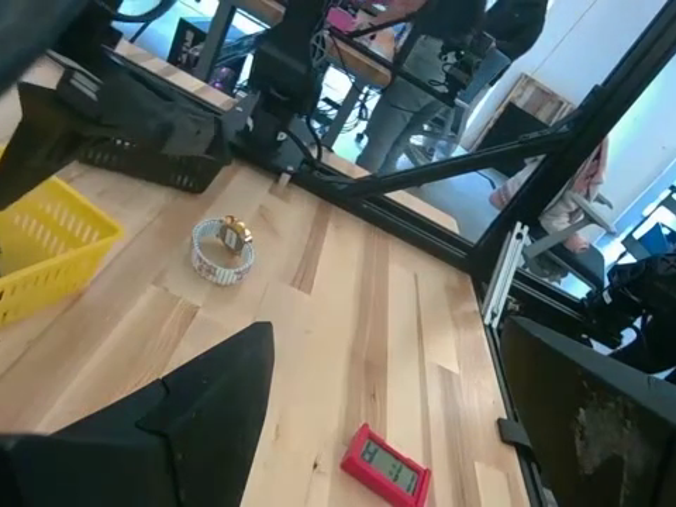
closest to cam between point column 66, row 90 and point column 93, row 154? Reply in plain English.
Point column 66, row 90 is nearer the lens.
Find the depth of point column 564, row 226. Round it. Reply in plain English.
Looks like 215 cm.
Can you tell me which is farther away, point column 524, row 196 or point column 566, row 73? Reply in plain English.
I think point column 566, row 73.
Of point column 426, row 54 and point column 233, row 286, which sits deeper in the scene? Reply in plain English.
My answer is point column 426, row 54.
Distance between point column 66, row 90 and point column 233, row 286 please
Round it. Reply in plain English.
Roughly 24 cm in a straight line.
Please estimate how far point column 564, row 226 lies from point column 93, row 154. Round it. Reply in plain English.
roughly 216 cm
